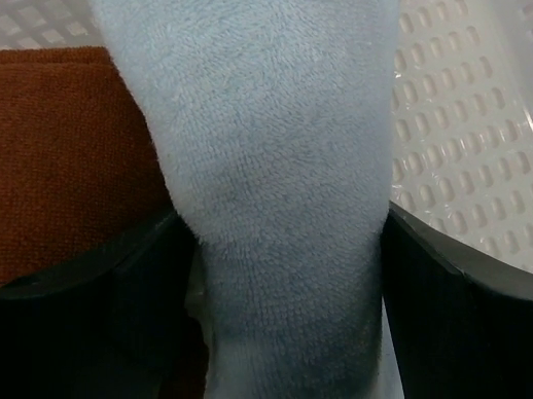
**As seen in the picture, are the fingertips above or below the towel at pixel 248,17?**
below

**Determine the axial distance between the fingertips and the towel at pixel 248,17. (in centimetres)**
0.8

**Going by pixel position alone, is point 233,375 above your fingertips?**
no

